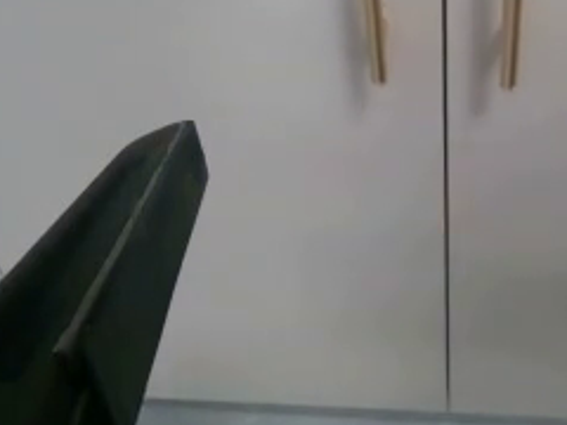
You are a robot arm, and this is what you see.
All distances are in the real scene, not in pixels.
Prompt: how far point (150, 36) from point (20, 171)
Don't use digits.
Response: seventeen centimetres

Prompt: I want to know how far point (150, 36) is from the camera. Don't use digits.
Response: forty-eight centimetres

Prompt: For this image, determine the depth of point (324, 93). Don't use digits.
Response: forty-eight centimetres

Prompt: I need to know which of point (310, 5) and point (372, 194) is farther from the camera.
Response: point (372, 194)

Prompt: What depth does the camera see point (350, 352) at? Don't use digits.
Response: sixty-nine centimetres

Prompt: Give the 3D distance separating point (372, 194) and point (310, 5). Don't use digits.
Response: fifteen centimetres

